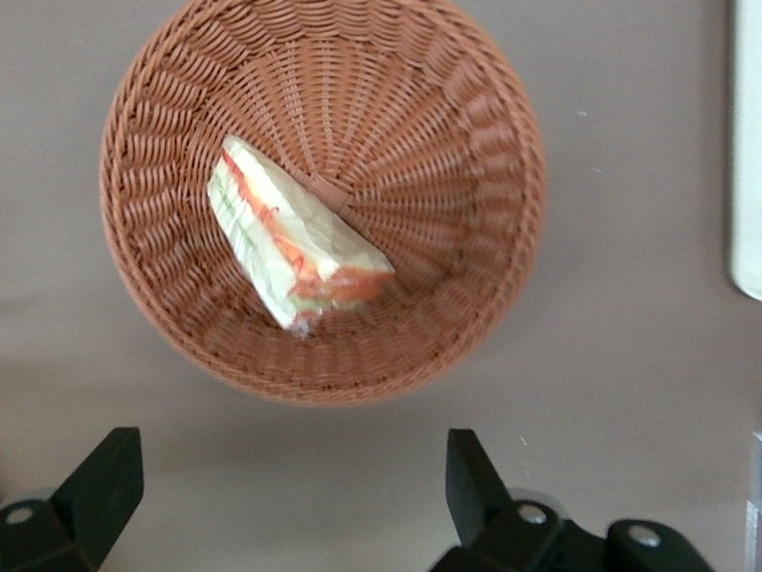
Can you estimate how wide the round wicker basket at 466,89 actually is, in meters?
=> About 0.288 metres.
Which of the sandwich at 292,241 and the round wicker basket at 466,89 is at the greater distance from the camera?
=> The round wicker basket.
